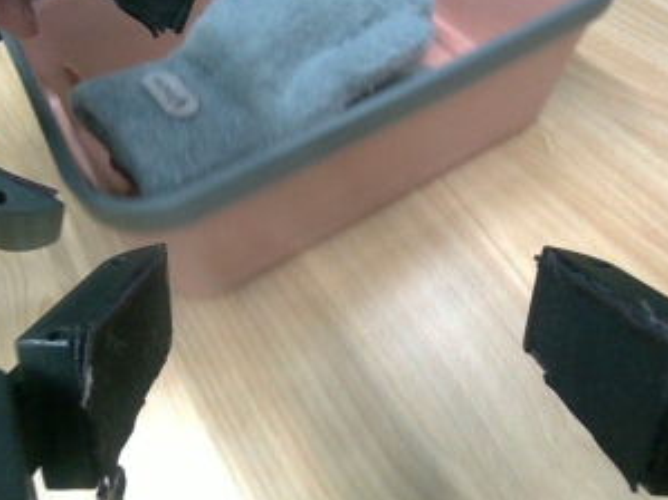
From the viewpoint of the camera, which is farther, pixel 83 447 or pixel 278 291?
pixel 278 291

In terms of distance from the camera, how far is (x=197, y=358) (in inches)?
8.74

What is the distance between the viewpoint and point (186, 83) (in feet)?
0.728

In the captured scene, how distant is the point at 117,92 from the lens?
0.214 meters

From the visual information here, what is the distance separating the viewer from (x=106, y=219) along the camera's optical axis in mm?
162

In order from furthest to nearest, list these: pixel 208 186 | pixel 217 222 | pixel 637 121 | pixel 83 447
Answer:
pixel 637 121 → pixel 217 222 → pixel 208 186 → pixel 83 447

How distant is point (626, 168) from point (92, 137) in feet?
0.908

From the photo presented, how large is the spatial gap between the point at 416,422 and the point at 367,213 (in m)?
0.108

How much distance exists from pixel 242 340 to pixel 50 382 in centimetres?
16.8

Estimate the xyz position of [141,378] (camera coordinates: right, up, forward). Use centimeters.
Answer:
(-3.3, -2.2, 8.1)

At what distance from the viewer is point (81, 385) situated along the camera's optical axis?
0.062 metres

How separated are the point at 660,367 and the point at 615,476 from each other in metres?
0.161

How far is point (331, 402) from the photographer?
21.2cm

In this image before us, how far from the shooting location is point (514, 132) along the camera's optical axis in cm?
28.8

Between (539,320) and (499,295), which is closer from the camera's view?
(539,320)

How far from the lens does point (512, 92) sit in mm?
244

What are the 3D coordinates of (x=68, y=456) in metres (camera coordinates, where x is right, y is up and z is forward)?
(-0.037, -0.029, 0.064)

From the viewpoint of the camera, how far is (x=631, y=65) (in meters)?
0.319

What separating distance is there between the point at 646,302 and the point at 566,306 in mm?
14

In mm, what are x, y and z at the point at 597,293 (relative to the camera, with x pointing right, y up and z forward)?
(43, -7, 82)

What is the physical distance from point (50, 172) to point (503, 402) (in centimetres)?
27.5

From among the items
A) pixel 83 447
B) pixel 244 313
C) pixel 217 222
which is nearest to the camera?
pixel 83 447

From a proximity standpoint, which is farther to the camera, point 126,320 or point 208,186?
point 208,186
